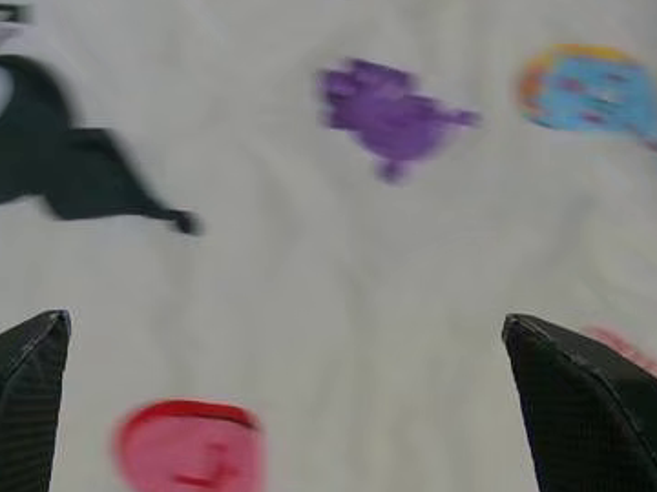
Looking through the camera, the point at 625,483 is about 8.4 cm away.
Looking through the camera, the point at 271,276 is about 43.5 cm away.
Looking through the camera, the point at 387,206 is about 50.3 cm away.
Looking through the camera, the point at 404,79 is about 59.0 cm away.
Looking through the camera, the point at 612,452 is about 8.7 cm away.
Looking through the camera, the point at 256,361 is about 39.3 cm away.
